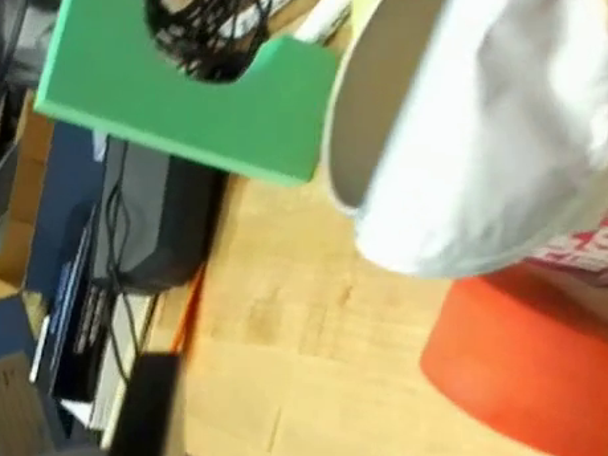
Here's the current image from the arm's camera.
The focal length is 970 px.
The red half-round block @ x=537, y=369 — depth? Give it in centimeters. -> 27.8
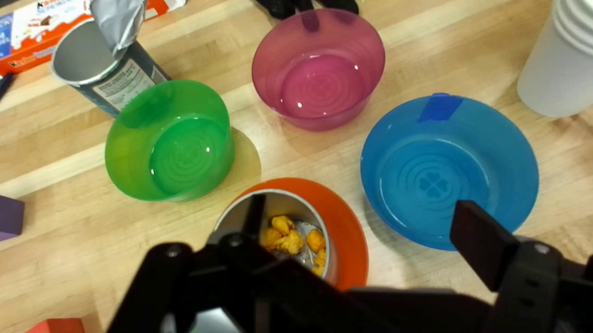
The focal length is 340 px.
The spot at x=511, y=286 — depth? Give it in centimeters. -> 8.7
